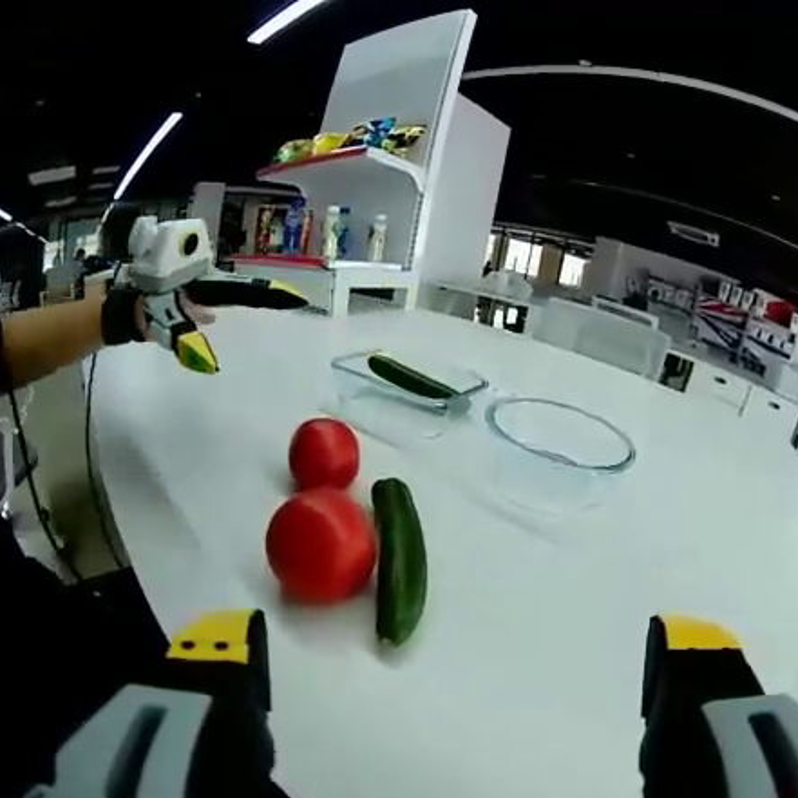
To pick up the loose cucumber located at column 399, row 558, how wide is it across? No need to be exact. Reply in plain English.
To fit around the loose cucumber located at column 399, row 558, the fingers should spread 3 cm.
